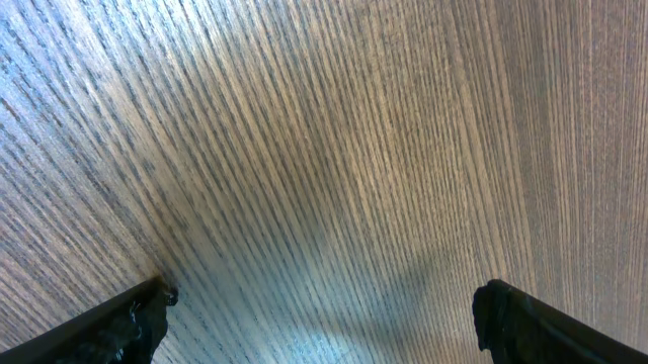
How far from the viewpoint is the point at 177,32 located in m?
0.080

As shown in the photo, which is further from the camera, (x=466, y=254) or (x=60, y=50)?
(x=466, y=254)

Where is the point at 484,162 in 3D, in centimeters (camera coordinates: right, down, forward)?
(5.9, -0.8, 12.2)

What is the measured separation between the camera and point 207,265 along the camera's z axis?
0.102m

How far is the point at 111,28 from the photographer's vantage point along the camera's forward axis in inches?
2.98

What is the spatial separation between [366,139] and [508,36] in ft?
0.196

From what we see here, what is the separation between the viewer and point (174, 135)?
0.286 feet

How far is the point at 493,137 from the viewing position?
12.0cm

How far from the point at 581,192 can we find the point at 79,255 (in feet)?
0.626

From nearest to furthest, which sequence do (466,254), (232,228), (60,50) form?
(60,50)
(232,228)
(466,254)

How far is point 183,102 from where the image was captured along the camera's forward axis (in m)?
0.085

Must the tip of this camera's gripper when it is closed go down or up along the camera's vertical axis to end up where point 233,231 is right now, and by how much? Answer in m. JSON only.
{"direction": "up", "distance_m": 0.019}

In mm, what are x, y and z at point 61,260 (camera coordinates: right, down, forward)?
(-72, 21, 89)

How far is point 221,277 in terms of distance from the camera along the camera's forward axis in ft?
0.343

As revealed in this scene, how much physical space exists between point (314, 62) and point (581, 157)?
12.3cm

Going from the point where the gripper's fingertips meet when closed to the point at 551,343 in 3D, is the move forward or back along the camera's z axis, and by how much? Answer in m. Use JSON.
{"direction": "back", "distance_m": 0.027}

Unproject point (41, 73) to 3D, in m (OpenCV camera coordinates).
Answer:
(-0.065, -0.025, 0.074)

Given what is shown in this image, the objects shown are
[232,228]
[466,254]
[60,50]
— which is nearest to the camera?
[60,50]

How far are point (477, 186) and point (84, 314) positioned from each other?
4.96 inches

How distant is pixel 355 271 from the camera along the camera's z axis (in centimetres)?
12.0

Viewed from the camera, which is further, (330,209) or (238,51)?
(330,209)

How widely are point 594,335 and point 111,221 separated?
11.6 centimetres

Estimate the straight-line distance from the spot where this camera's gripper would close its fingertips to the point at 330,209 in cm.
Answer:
2.8

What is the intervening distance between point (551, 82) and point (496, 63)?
27 millimetres

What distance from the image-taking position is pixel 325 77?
9.4 cm

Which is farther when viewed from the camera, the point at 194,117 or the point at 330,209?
the point at 330,209

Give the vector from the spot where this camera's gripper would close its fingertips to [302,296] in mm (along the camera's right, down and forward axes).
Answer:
(-7, 7, 22)
